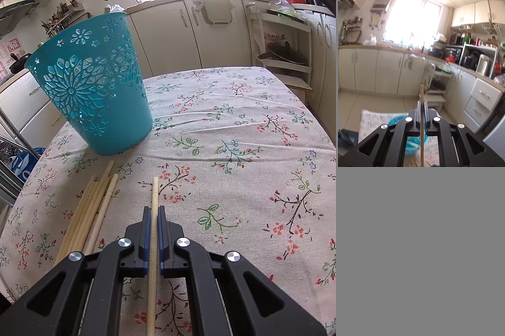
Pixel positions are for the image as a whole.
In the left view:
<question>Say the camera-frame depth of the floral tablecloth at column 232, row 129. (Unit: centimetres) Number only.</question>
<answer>17.2</answer>
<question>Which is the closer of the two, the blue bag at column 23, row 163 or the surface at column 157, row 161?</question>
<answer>surface at column 157, row 161</answer>
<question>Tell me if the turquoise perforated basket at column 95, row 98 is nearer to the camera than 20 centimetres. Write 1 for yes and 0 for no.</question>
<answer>1</answer>
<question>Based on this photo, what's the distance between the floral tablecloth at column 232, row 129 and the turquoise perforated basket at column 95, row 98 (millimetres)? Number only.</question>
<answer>153</answer>
